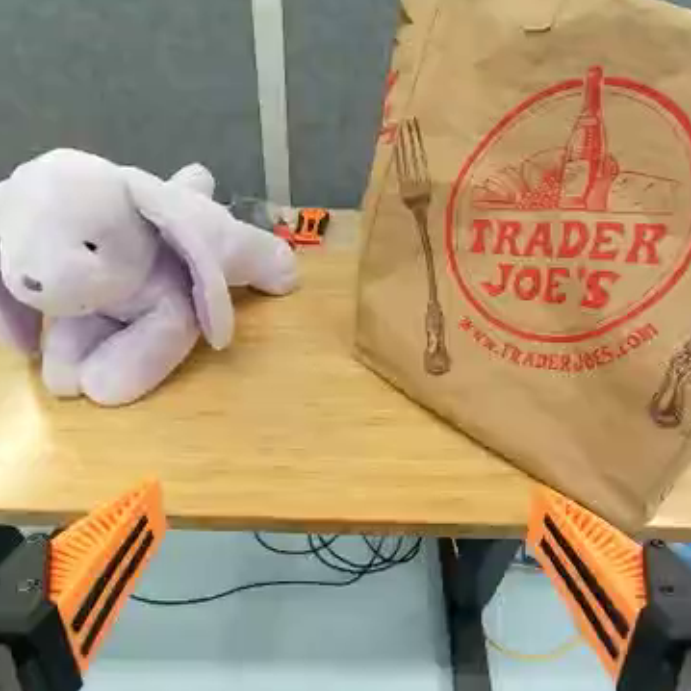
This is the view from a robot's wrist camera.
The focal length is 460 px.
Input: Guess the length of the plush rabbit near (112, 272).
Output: 268 millimetres end to end.
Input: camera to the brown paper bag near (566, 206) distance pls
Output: Roughly 338 millimetres.
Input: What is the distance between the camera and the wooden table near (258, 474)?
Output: I'd say 366 millimetres.
